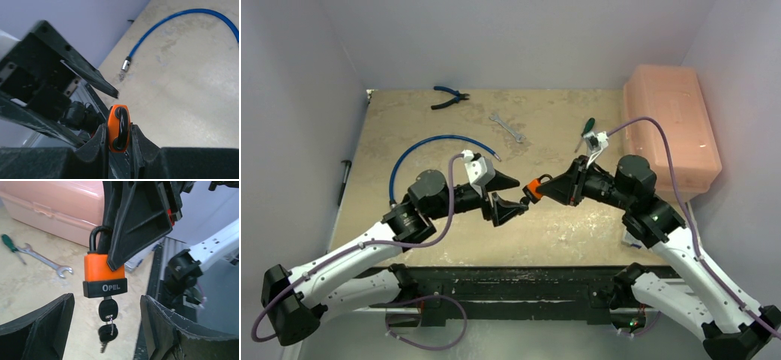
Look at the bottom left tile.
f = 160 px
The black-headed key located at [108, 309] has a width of 0.02 m.
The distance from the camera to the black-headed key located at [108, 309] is 0.16 m.
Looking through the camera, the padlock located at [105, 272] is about 0.16 m away.
